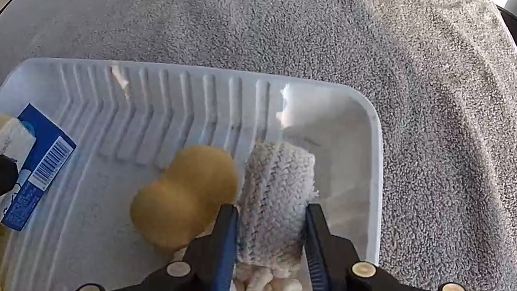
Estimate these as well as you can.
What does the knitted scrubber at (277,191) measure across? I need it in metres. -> It's about 0.026m across.
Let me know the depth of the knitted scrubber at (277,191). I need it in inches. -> The knitted scrubber at (277,191) sits about 4.5in away.
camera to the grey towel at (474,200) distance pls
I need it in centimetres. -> I'd estimate 15.3cm.
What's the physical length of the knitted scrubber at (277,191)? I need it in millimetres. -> Roughly 52mm at its longest.
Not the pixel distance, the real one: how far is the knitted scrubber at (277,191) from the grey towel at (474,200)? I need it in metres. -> Close to 0.131m.
